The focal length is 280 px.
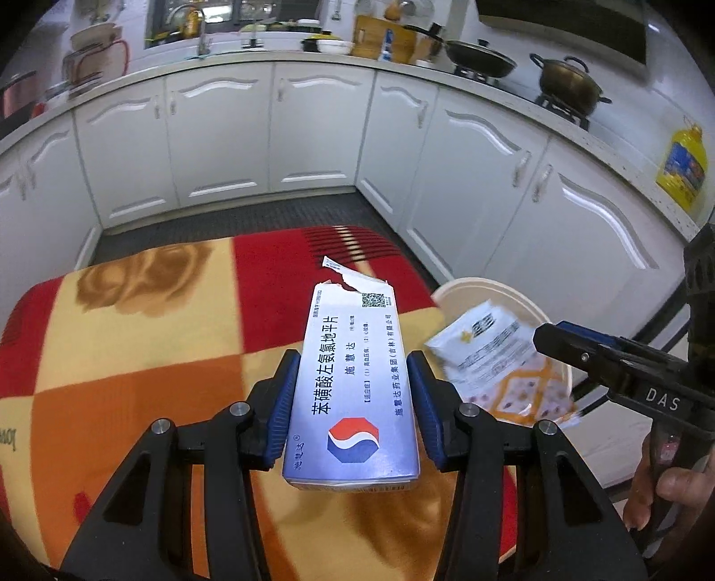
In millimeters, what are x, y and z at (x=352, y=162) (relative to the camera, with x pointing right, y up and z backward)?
(-5, 668, -1307)

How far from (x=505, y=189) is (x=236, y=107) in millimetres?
1038

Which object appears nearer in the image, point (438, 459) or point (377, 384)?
point (438, 459)

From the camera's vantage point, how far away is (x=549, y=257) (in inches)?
21.58

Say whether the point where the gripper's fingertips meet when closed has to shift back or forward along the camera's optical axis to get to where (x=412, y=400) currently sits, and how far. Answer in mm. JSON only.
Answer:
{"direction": "back", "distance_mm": 30}

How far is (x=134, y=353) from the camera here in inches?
7.02

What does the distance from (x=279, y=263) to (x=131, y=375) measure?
0.184 meters

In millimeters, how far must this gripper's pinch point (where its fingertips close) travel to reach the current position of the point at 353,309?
27

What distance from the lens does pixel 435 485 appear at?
15.3cm

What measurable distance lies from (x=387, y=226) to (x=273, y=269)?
1074mm

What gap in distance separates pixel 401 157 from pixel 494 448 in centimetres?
112.5

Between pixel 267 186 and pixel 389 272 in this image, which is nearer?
pixel 389 272

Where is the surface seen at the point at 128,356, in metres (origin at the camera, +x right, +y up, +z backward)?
(-0.195, -0.056, -0.175)

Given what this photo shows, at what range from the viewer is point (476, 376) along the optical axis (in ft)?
0.668

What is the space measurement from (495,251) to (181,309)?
763 mm

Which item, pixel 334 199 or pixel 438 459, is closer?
pixel 438 459

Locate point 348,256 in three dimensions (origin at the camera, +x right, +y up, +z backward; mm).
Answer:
(-6, 40, -300)

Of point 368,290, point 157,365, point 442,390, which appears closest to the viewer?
point 442,390

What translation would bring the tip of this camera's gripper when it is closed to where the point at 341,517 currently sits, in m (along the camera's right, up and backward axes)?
(-0.007, -0.108, -0.001)

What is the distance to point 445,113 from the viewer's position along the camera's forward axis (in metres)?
0.720

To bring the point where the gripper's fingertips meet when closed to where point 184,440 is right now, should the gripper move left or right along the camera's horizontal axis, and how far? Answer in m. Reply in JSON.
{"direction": "left", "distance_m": 0.051}

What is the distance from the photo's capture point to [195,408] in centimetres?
16.4

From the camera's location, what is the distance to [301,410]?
9.3 centimetres

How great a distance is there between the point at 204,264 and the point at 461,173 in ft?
2.541

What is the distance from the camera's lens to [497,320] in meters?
0.213

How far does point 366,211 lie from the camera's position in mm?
1344

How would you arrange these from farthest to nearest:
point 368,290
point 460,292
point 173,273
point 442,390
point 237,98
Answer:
point 237,98, point 460,292, point 173,273, point 368,290, point 442,390
